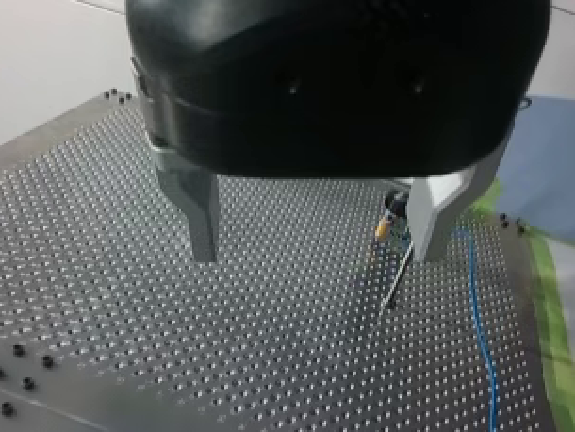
How far is the spot at x=293, y=268 located from the spot at x=389, y=280, in mm? ~137 millimeters
Along the viewing direction, how far away is the spot at x=325, y=227, in mm? ~865 millimeters
Report the depth value at the spot at x=276, y=259. Measure in mm. ~759 millimeters
